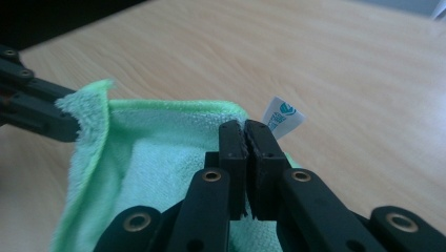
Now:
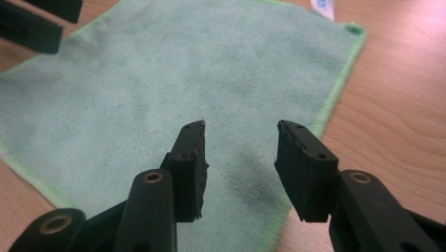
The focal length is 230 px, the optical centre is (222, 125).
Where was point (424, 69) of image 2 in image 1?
out of view
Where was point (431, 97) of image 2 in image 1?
out of view
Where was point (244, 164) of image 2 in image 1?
out of view
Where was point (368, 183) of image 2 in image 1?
on the gripper
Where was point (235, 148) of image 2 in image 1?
out of view
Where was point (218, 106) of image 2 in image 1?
out of view
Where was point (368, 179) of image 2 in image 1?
on the gripper
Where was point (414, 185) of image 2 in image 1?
out of view
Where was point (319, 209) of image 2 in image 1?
on the gripper
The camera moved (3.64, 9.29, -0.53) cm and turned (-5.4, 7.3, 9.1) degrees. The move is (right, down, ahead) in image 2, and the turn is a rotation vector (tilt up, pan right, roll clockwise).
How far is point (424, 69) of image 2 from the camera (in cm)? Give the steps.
Same point in image 1: out of view, so can't triangulate
Depth ~ 17.1 cm
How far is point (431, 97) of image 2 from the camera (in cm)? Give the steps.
Same point in image 1: out of view, so can't triangulate
Depth ~ 15.6 cm
